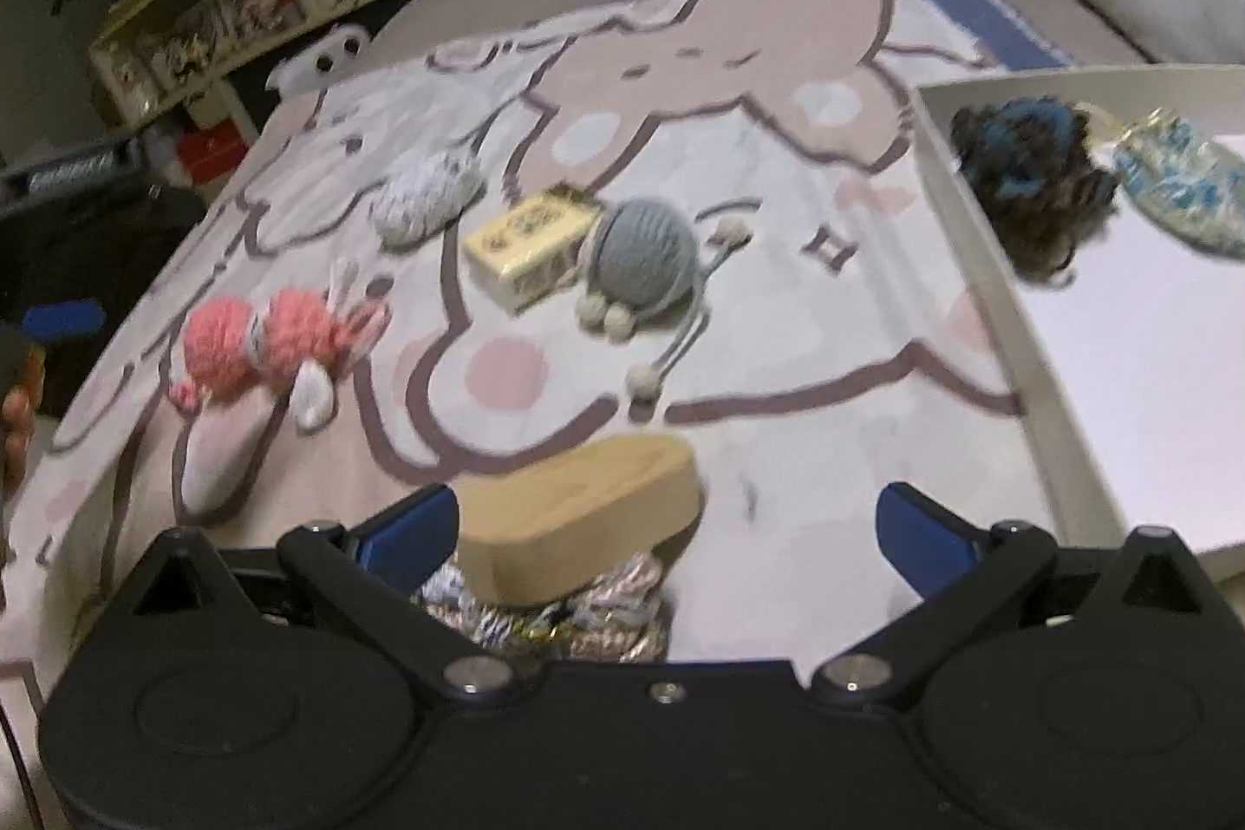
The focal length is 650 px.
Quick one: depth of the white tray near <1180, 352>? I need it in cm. 20.1 cm
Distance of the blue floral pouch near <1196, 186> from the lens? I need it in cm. 21.8 cm
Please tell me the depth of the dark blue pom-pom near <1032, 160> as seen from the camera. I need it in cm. 22.3 cm
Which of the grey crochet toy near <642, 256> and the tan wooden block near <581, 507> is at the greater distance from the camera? the grey crochet toy
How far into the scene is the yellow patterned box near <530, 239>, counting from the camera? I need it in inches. 12.2 in
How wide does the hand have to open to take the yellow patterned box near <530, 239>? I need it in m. 0.069 m
